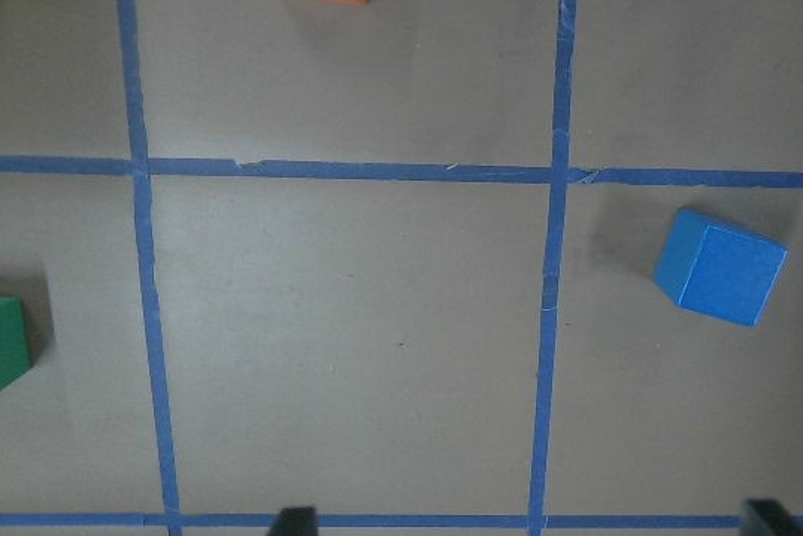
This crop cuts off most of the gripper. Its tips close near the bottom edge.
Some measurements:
Prompt: Where does the blue block located at (717, 269) sit laterally compared with the fingertips?
Response: 12.0 cm right

Prompt: Checking: how far is the blue block located at (717, 269) from my camera right now?
Response: 37.9 cm

Prompt: How much higher or lower than the tool line is the blue block located at (717, 269), as seen by the wrist camera?
Response: 3.3 cm up

